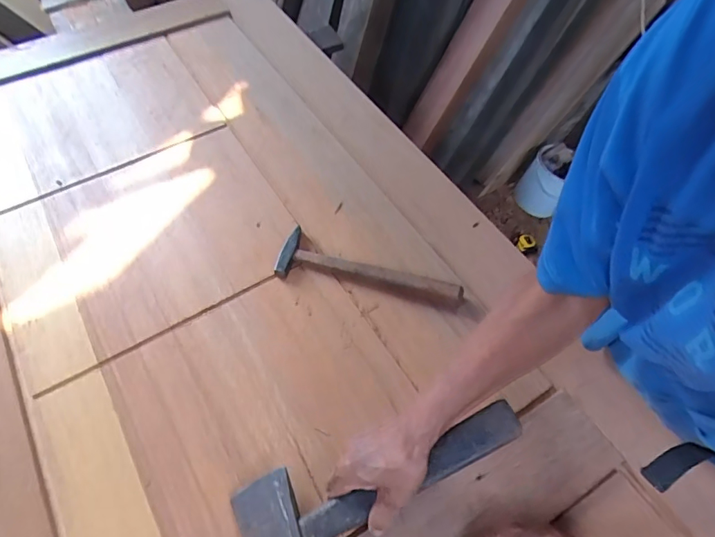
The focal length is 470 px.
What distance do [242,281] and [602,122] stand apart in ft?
1.756

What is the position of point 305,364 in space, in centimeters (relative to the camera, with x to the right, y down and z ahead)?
(-7.2, 13.2, 65.6)

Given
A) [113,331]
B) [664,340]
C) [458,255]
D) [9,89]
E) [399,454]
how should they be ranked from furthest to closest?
1. [9,89]
2. [458,255]
3. [113,331]
4. [399,454]
5. [664,340]

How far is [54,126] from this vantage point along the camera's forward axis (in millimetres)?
870

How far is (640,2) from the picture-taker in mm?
1424

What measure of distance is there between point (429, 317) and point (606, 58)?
132.3 centimetres

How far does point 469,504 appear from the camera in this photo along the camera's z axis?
558mm

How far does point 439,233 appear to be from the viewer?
2.555 feet

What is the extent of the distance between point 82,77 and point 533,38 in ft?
3.635

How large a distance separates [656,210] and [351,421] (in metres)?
0.440

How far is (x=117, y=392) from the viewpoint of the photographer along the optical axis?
62.9cm

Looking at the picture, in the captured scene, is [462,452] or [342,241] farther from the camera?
[342,241]

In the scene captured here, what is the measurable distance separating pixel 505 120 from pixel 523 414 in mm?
1133

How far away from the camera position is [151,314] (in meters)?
0.685

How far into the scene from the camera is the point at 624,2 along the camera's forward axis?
1401 millimetres

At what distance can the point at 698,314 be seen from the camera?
29.5 centimetres

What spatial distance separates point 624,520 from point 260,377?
0.478 meters

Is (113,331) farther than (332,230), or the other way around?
(332,230)

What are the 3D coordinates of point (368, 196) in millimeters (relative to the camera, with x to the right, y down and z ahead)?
(18, -123, 806)

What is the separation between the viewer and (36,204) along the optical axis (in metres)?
0.776

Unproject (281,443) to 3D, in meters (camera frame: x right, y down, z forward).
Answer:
(-0.096, 0.220, 0.599)

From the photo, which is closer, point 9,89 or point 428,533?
point 428,533

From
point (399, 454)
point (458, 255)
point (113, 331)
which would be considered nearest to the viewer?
point (399, 454)
